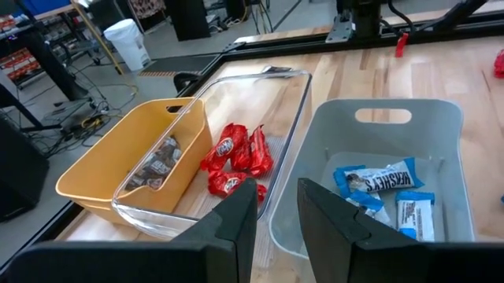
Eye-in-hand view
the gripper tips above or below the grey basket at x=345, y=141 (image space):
below
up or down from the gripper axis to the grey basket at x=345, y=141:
down
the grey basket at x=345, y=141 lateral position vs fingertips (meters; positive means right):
0.105
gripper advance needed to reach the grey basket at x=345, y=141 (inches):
8.3
